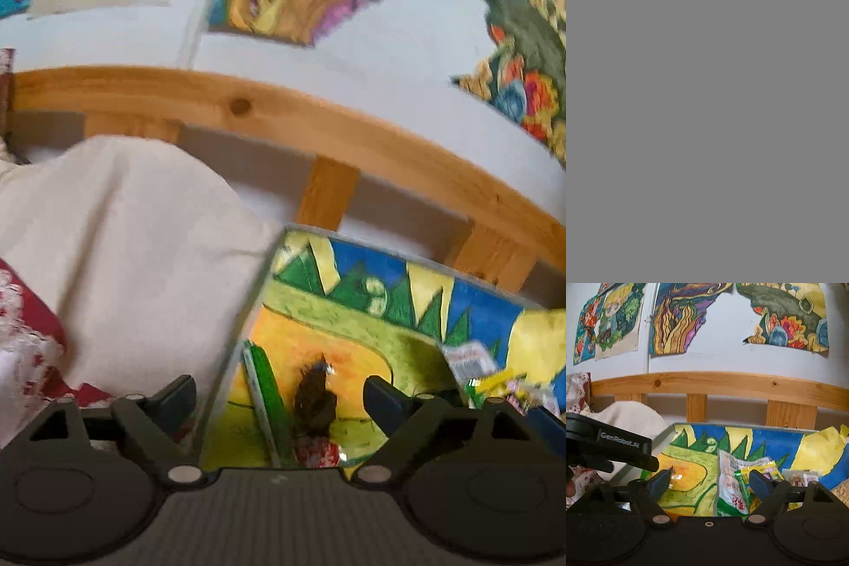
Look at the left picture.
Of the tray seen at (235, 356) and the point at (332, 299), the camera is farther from the point at (332, 299).
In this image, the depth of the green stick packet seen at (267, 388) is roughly 8 in.
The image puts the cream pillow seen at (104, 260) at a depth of 9 in.
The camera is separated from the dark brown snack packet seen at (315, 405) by 8 in.
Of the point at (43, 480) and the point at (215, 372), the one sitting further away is the point at (215, 372).
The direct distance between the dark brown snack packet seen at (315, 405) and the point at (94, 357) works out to 6 in.
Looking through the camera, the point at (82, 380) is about 7 in away.
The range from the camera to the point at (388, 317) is 11 in.
